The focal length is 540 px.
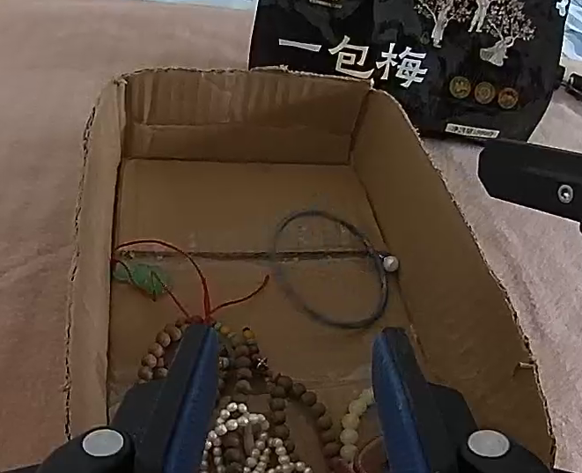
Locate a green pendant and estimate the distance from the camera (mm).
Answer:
[150,275], 268 mm

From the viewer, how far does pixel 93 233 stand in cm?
23.5

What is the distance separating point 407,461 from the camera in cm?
7.8

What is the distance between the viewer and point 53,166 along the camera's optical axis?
12.36 inches

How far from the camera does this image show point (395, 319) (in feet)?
0.920

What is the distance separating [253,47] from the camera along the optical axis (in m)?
0.362

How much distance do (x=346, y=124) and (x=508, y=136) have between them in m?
0.151

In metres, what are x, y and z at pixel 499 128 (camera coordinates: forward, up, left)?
(0.397, 0.083, -0.163)

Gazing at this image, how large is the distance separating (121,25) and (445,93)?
28.5 cm

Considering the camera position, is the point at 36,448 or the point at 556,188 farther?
the point at 36,448

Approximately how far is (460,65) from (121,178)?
0.254 meters

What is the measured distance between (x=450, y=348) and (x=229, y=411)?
0.359 feet

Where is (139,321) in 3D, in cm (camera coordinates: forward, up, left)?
(25.0, -4.1, 7.2)

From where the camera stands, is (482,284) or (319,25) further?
(319,25)

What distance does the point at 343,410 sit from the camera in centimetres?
23.4

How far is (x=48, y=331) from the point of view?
0.238m

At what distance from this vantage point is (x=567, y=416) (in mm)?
252

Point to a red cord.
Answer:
(204, 284)

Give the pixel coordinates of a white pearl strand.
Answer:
(246, 462)

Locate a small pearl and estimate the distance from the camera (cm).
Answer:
[389,266], 29.6 cm

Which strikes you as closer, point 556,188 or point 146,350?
point 556,188
